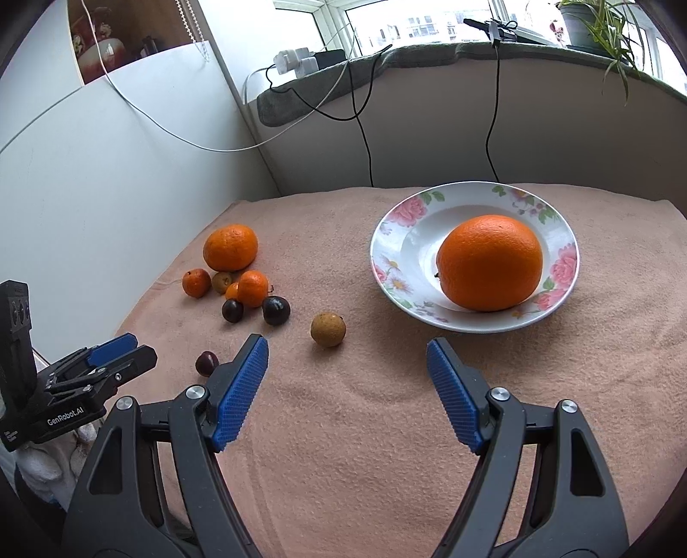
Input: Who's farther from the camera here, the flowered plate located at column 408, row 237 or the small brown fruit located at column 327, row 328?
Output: the flowered plate
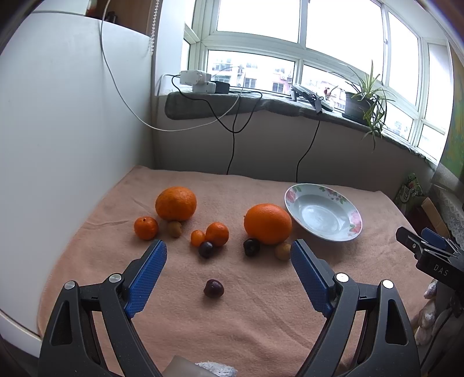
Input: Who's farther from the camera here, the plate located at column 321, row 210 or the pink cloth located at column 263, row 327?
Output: the plate
